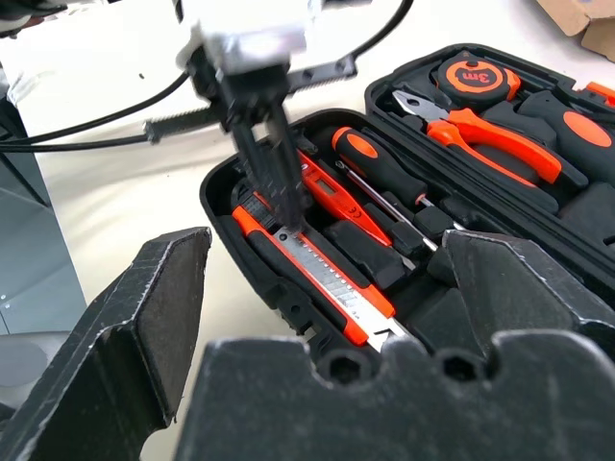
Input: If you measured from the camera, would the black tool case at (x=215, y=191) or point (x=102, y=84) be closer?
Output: black tool case at (x=215, y=191)
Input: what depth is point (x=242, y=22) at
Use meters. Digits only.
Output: 0.139
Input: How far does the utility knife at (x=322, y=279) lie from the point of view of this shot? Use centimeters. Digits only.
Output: 20.9
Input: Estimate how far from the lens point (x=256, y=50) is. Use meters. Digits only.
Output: 0.148
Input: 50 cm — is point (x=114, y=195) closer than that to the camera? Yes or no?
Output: Yes
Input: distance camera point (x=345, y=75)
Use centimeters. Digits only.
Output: 21.6
